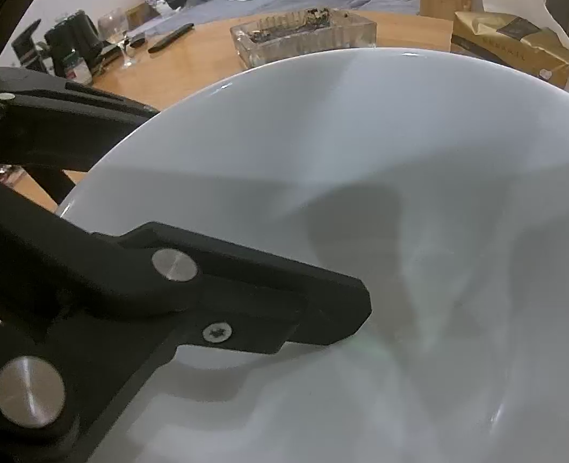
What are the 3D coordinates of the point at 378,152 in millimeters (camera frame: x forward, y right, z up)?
(83, 24, 21)

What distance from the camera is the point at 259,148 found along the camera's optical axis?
0.084 metres

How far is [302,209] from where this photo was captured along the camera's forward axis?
0.302ft

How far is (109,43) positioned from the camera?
691 millimetres

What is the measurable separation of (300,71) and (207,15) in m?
1.588

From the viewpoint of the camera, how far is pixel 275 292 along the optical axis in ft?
0.199

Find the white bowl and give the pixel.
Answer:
(449, 343)

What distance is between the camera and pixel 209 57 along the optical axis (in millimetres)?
458

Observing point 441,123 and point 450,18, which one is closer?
point 441,123

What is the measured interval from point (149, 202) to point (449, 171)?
7.5 centimetres

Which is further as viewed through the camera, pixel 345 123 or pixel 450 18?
pixel 450 18

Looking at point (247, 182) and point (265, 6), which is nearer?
point (247, 182)

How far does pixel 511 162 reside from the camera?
6.4 cm

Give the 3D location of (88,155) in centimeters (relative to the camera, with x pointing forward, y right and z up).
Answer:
(9.1, -6.3, 2.6)

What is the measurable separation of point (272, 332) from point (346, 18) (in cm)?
43.0

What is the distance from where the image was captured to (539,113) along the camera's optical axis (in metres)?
0.052

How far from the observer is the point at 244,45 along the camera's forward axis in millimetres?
345

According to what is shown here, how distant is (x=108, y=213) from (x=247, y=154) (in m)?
0.037
